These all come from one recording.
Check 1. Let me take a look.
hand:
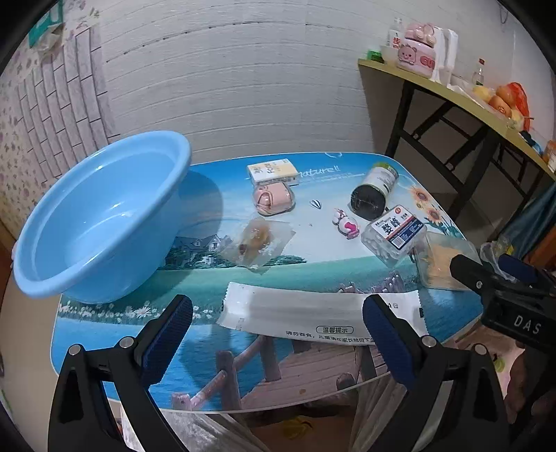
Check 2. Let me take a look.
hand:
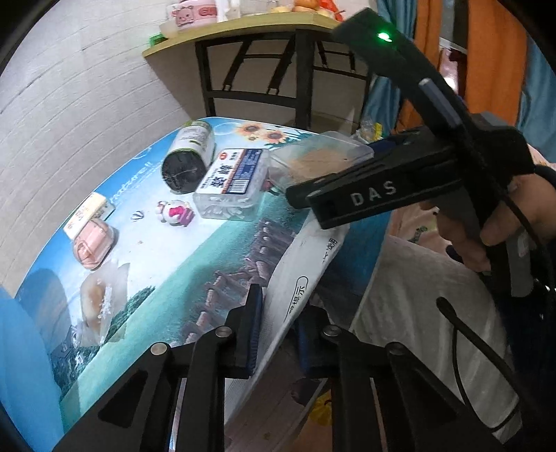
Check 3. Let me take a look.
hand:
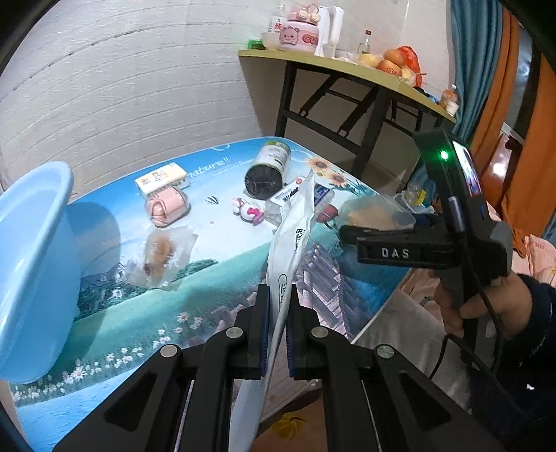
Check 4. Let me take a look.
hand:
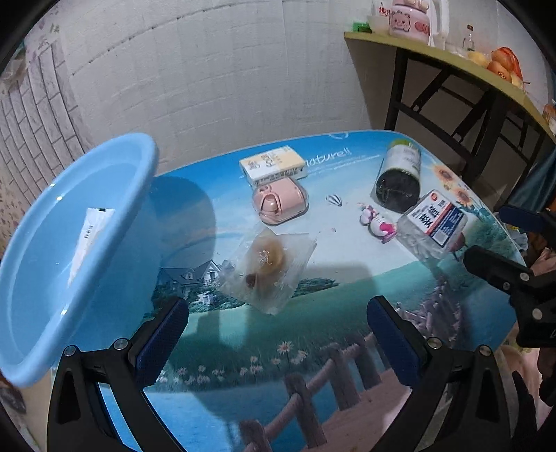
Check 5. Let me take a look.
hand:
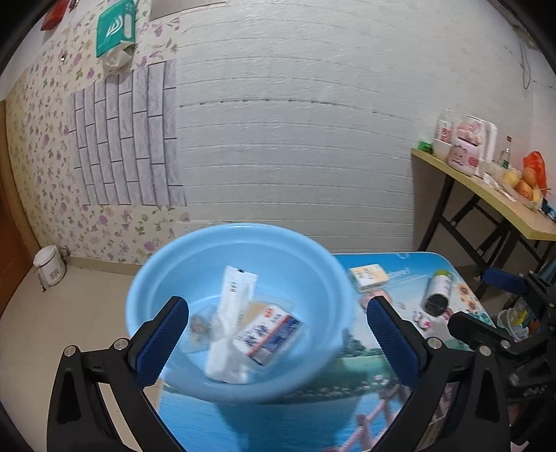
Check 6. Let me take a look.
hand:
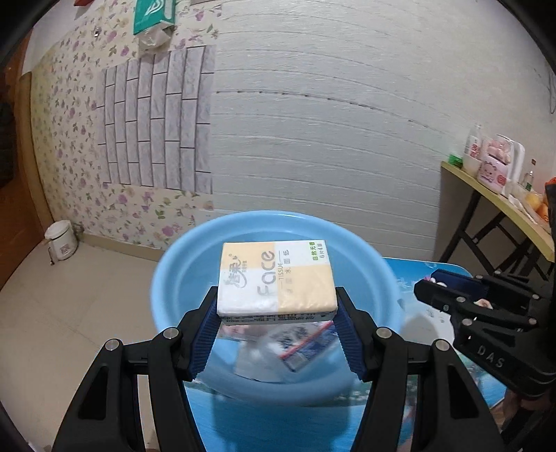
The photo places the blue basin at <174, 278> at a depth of 8.0 inches.
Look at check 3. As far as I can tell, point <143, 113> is 20.0 inches from the camera.
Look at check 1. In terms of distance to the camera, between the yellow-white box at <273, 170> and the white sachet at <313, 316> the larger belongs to the yellow-white box.
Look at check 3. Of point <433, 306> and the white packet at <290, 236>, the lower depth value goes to the white packet at <290, 236>.
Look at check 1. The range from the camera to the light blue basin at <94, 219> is 9.5 inches.
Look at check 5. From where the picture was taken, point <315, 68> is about 21.1 inches away.
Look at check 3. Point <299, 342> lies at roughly 2.9 inches from the camera.
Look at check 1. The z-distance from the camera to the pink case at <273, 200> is 9.6 inches.
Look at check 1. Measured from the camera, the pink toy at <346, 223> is 8.9 inches away.
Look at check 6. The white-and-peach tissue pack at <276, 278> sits 4.3 inches from the camera.
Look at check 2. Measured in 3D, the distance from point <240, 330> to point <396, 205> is 3.3 inches.
